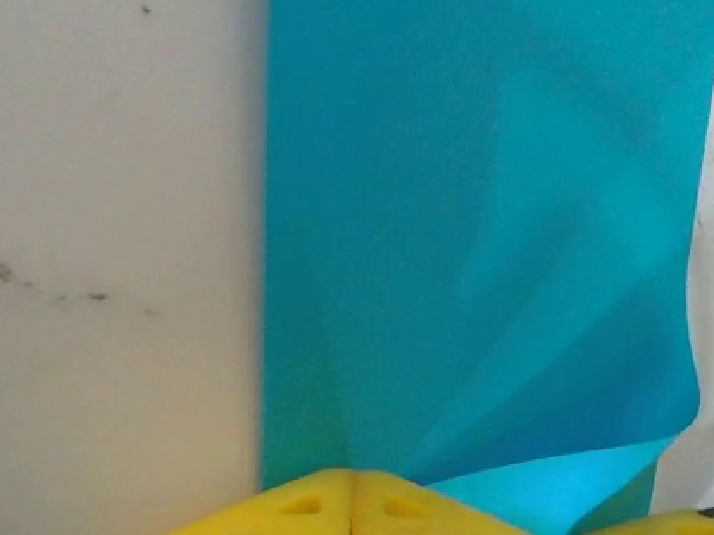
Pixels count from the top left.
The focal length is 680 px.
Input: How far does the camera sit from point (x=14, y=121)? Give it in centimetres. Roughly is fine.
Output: The depth is 6 centimetres.
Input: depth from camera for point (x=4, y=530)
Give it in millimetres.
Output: It's about 66 millimetres away.
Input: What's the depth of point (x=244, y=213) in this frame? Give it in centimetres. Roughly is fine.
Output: I'd estimate 8 centimetres.
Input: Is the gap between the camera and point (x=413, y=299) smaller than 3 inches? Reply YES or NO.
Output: NO
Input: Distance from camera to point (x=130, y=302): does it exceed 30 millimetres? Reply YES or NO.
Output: YES
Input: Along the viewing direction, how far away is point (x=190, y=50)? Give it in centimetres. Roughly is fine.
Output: About 7 centimetres from the camera.
